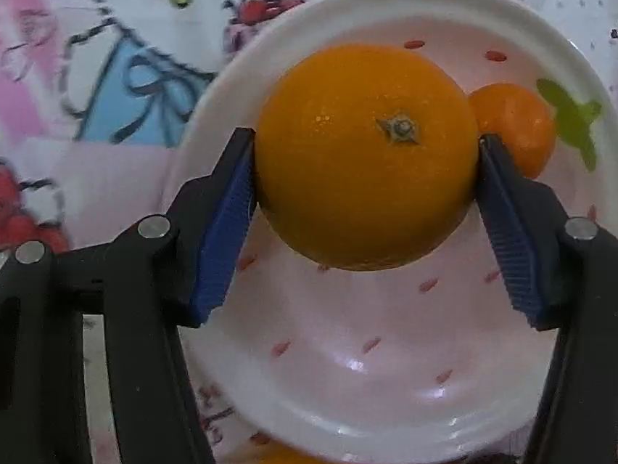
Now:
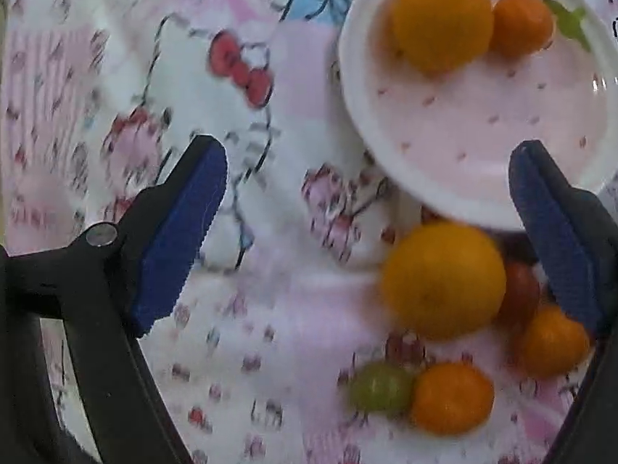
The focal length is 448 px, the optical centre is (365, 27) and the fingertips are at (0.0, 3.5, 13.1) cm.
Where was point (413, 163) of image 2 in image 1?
[292, 377]
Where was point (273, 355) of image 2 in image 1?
out of view
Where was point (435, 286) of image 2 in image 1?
out of view
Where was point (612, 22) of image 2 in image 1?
out of view
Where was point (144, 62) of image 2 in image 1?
out of view
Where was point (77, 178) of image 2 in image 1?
out of view
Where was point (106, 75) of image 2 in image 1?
out of view
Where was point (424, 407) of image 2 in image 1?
out of view
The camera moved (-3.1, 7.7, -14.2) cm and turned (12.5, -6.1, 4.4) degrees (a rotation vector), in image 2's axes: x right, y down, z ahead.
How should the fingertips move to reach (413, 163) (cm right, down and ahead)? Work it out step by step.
In image 1: (292, 377)
Lens distortion: too large to triangulate
Estimated depth ≈ 24.0 cm
Right of the camera ≈ 2.7 cm
Down from the camera ≈ 7.5 cm
From the fingertips = (right, down, depth) - fingertips = (2.7, 7.5, 24.0) - (0.0, 3.5, 13.1) = (2.7, 4.0, 10.9) cm
Between the fingers? no
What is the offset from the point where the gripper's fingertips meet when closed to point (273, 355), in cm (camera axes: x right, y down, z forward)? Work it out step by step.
In image 1: out of view, so can't triangulate
Estimated depth ≈ 17.2 cm
Right of the camera ≈ -4.5 cm
Down from the camera ≈ 16.0 cm
From the fingertips = (right, down, depth) - fingertips = (-4.5, 16.0, 17.2) - (0.0, 3.5, 13.1) = (-4.5, 12.5, 4.1) cm
Between the fingers? no
